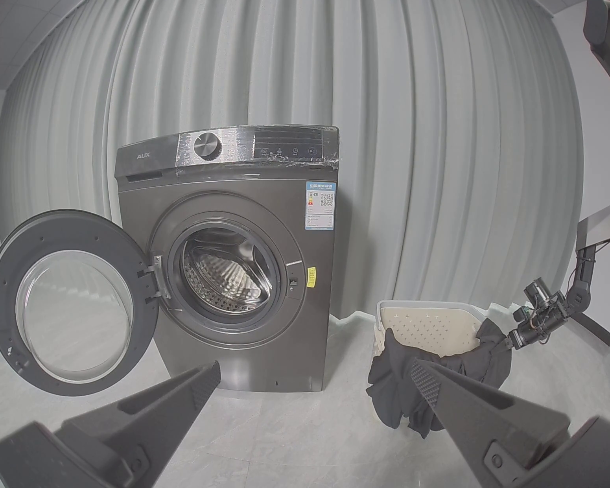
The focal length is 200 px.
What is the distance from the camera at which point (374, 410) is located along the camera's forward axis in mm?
548

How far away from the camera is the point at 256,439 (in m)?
0.46

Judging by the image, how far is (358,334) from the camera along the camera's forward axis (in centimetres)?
98.1

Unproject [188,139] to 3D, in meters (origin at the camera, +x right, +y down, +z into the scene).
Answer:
(-0.275, -0.252, 0.421)

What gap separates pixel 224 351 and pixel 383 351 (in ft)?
1.55

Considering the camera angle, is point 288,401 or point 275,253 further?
point 288,401

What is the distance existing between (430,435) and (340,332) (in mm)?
636

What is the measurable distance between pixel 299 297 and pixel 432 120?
103.2cm

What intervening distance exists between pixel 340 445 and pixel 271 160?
80.5cm

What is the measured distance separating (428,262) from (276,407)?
101.4 centimetres

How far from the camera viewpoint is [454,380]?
6.2 centimetres

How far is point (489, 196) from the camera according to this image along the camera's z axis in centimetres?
87.9

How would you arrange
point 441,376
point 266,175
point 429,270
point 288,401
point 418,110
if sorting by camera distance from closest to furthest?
point 441,376, point 266,175, point 288,401, point 418,110, point 429,270

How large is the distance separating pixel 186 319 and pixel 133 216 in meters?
0.34

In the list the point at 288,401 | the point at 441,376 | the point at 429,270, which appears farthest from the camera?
the point at 429,270

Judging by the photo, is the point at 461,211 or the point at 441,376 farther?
the point at 461,211

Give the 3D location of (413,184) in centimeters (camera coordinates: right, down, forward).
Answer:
(55.3, -31.3, 95.3)

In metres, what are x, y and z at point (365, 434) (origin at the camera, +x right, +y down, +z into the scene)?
(0.190, 0.599, 0.466)

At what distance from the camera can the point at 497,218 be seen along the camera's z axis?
919 millimetres

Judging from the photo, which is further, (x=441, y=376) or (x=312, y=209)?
(x=312, y=209)

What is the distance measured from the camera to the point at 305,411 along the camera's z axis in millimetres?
562

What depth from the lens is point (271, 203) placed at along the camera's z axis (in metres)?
0.46

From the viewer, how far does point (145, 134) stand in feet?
2.81
